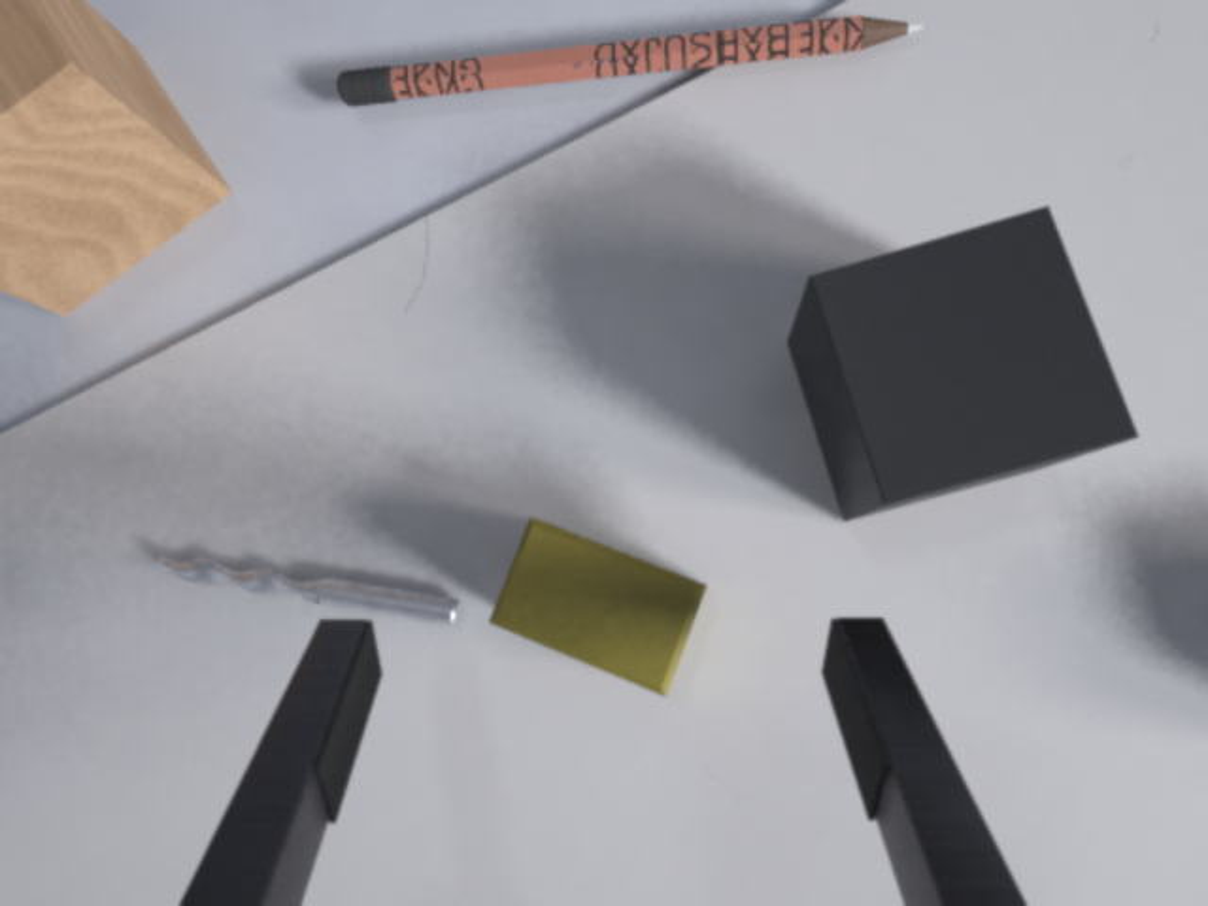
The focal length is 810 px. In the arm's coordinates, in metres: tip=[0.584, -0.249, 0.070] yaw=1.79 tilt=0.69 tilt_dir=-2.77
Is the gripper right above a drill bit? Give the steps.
Drill bit: pixel (323, 591)
Where the gripper would land if lowered vertically: (612, 639)
Error right in the image ≈ -0.064 m
Error up in the image ≈ 0.008 m
Image right, in the arm's axes = (cos(yaw), sin(yaw)) = (cos(1.79), sin(1.79)) = (-0.217, 0.976)
Image up, in the arm's axes = (-sin(yaw), cos(yaw)) = (-0.976, -0.217)
Move = error right * image right + error up * image up = -0.064 * (-0.217, 0.976) + 0.008 * (-0.976, -0.217) = (0.006, -0.064) m
Target = tip + move = (0.584, -0.249) + (0.006, -0.064) = (0.590, -0.313) m
Distance to move = sqrt(0.006^2 + (-0.064)^2) = 0.064 m
Lined up (within 0.02 m)? 0.064 >= 0.02, so no
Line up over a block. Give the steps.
Block: pixel (599, 604)
Where the gripper would land if lowered vertically: (612, 639)
Error right in the image ≈ -0.003 m
Error up in the image ≈ 0.006 m
Image right, in the arm's axes = (cos(yaw), sin(yaw)) = (cos(1.79), sin(1.79)) = (-0.217, 0.976)
Image up, in the arm's axes = (-sin(yaw), cos(yaw)) = (-0.976, -0.217)
Move = error right * image right + error up * image up = -0.003 * (-0.217, 0.976) + 0.006 * (-0.976, -0.217) = (-0.005, -0.004) m
Target = tip + move = (0.584, -0.249) + (-0.005, -0.004) = (0.579, -0.253) m
Distance to move = sqrt((-0.005)^2 + (-0.004)^2) = 0.006 m
Already lined up (within 0.02 m)? 0.006 < 0.02, so yes
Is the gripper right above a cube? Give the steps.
Cube: pixel (954, 365)
Where the gripper would land if lowered vertically: (612, 639)
Error right in the image ≈ 0.058 m
Error up in the image ≈ 0.044 m
Image right, in the arm's axes = (cos(yaw), sin(yaw)) = (cos(1.79), sin(1.79)) = (-0.217, 0.976)
Image up, in the arm's axes = (-sin(yaw), cos(yaw)) = (-0.976, -0.217)
Move = error right * image right + error up * image up = 0.058 * (-0.217, 0.976) + 0.044 * (-0.976, -0.217) = (-0.056, 0.047) m
Target = tip + move = (0.584, -0.249) + (-0.056, 0.047) = (0.528, -0.202) m
Distance to move = sqrt((-0.056)^2 + 0.047^2) = 0.073 m
Lined up (within 0.02 m)? 0.073 >= 0.02, so no
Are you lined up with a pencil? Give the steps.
Pencil: pixel (618, 59)
Where the gripper would land if lowered vertically: (612, 639)
Error right in the image ≈ 0.001 m
Error up in the image ≈ 0.127 m
Image right, in the arm's axes = (cos(yaw), sin(yaw)) = (cos(1.79), sin(1.79)) = (-0.217, 0.976)
Image up, in the arm's axes = (-sin(yaw), cos(yaw)) = (-0.976, -0.217)
Move = error right * image right + error up * image up = 0.001 * (-0.217, 0.976) + 0.127 * (-0.976, -0.217) = (-0.124, -0.027) m
Target = tip + move = (0.584, -0.249) + (-0.124, -0.027) = (0.460, -0.276) m
Distance to move = sqrt((-0.124)^2 + (-0.027)^2) = 0.127 m
Lined up (within 0.02 m)? 0.127 >= 0.02, so no
